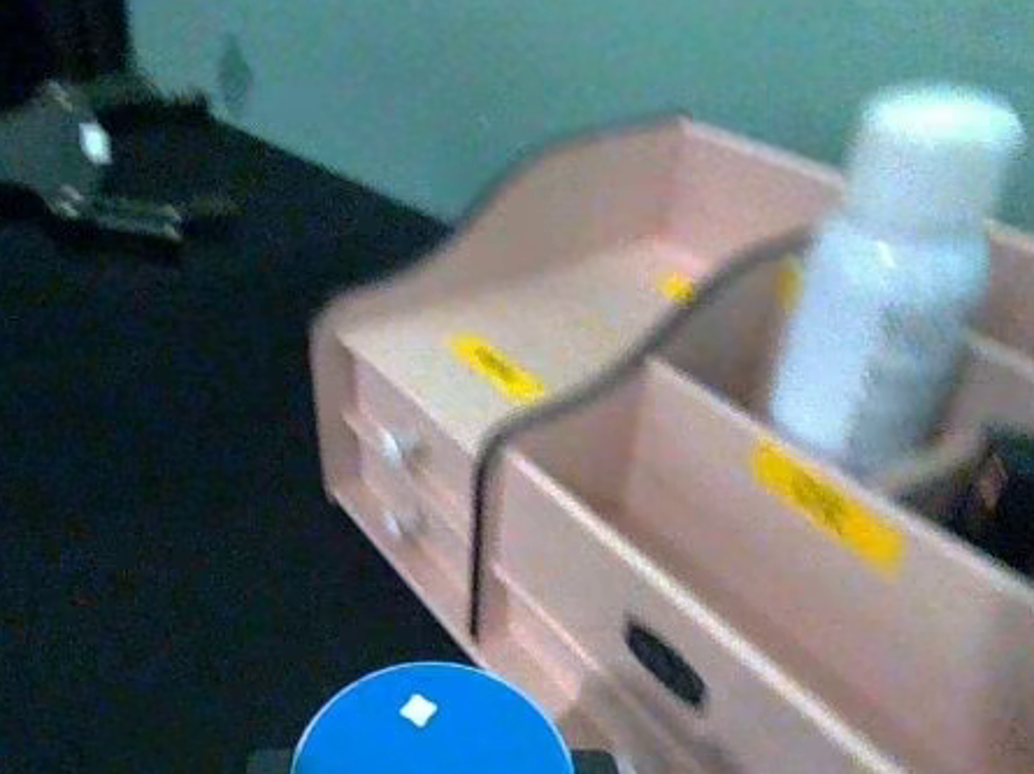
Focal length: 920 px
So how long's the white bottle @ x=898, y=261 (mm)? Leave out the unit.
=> 98
